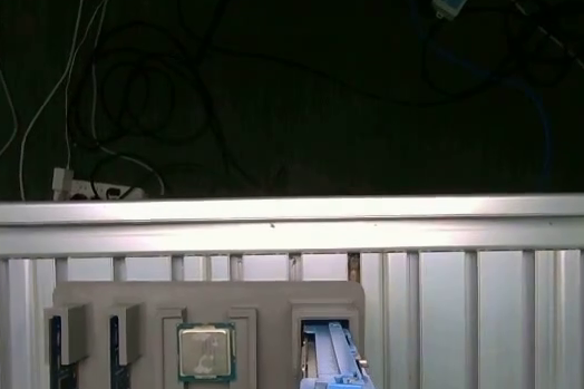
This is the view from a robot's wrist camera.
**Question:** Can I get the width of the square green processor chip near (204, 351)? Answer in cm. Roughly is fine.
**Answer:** 4 centimeters.

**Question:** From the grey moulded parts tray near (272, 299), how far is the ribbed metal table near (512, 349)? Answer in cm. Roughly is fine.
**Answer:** 17 centimeters.

